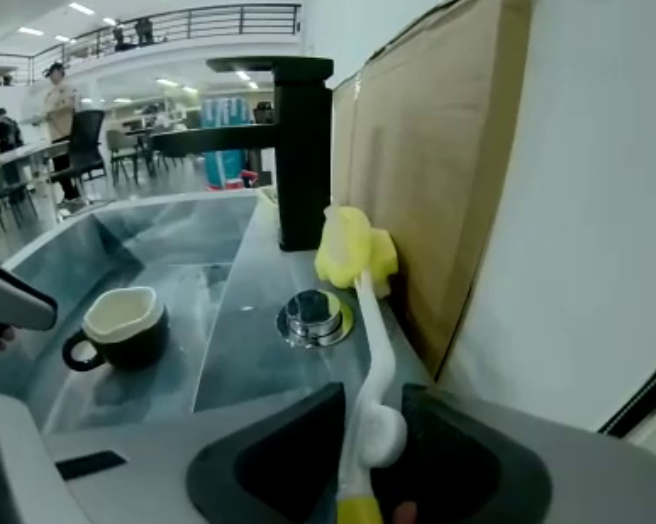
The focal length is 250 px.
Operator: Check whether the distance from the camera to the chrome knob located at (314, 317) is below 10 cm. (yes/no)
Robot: No
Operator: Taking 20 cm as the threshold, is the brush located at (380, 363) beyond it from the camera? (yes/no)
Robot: No
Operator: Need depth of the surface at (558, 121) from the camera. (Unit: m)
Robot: 0.063 m.
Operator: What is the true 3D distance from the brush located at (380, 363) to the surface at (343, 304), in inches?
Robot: About 2.6 in.
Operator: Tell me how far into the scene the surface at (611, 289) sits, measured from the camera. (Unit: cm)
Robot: Approximately 5.1 cm.
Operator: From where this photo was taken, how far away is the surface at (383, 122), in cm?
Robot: That's 22.4 cm.
